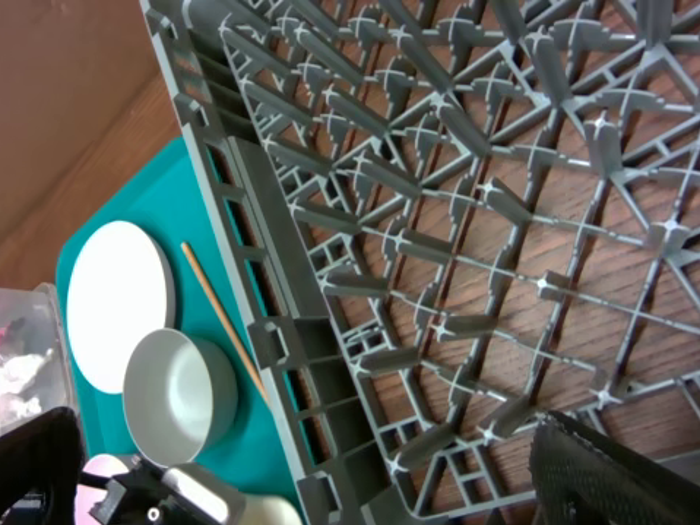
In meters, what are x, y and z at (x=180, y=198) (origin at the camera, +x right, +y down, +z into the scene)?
(-0.178, -0.067, 0.483)

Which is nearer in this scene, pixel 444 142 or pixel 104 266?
pixel 444 142

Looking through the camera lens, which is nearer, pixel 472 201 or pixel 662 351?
pixel 662 351

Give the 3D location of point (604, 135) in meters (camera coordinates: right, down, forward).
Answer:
(0.112, -0.057, 0.221)

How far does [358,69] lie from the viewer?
0.360 metres

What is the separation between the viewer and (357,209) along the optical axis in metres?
0.365

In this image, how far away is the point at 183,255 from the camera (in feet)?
1.551

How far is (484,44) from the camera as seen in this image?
333 mm

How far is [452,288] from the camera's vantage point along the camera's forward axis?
1.100 ft

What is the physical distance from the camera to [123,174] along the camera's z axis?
0.538 metres

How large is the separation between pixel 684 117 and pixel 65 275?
62.8 cm

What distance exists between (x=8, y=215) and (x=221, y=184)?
0.507 meters

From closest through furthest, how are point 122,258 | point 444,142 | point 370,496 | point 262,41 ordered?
point 370,496, point 444,142, point 262,41, point 122,258

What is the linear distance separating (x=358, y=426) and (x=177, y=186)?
0.310m

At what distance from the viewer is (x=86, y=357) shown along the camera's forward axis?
1.707 feet

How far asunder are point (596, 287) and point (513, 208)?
6.6 cm

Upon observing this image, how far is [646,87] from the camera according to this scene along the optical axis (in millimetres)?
283

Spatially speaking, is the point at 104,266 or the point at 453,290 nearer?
the point at 453,290

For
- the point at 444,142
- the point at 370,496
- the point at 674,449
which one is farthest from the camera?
the point at 444,142

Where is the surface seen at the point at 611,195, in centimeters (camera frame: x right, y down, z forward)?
(15.0, -3.9, 28.9)

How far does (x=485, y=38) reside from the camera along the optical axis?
32.9 centimetres

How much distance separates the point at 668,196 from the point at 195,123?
1.004ft

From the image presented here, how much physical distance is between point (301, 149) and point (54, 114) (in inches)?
14.22
